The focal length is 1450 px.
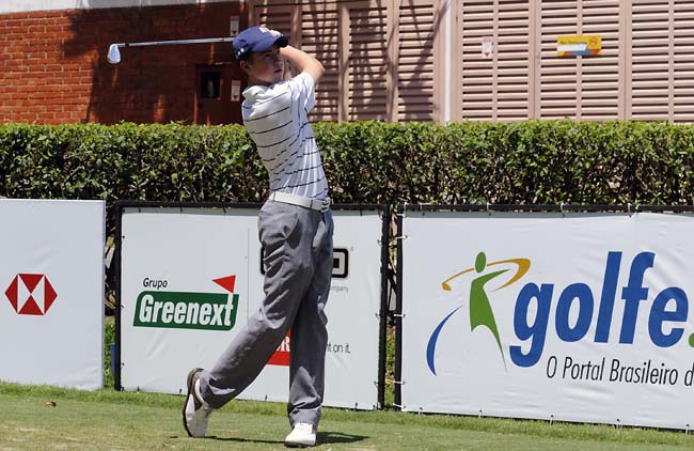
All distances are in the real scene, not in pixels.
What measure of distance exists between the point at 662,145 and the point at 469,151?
155 cm

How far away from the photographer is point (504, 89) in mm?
16734

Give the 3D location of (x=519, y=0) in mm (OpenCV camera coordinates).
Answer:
(1973, -2572, 16609)

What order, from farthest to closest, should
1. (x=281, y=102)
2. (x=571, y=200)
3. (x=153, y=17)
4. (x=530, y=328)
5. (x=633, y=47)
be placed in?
(x=153, y=17) > (x=633, y=47) > (x=571, y=200) > (x=530, y=328) > (x=281, y=102)

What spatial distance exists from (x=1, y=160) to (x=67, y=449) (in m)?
7.42

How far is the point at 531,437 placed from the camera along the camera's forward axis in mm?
8422

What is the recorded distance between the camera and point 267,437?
7.42 metres

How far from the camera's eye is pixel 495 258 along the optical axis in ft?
30.1

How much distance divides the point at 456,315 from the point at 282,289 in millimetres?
2606

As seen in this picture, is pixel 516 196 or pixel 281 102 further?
pixel 516 196

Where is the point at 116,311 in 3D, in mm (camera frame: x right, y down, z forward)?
(-1621, 606, 10227)

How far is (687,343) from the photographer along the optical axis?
870 cm

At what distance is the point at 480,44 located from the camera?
55.2 feet

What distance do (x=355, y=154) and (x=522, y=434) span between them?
402cm

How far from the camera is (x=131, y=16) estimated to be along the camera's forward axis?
19.5m

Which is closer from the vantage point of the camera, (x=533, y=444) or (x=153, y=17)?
(x=533, y=444)

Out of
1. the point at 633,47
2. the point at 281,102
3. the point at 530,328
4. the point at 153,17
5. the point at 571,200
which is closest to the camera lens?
the point at 281,102

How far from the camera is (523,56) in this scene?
1661 cm

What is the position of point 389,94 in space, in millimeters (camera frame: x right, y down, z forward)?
(503, -1560, 17312)

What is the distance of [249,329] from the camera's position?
707 centimetres

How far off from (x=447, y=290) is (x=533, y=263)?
60cm

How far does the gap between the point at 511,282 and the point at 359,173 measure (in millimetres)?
3241

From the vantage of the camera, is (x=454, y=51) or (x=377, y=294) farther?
(x=454, y=51)
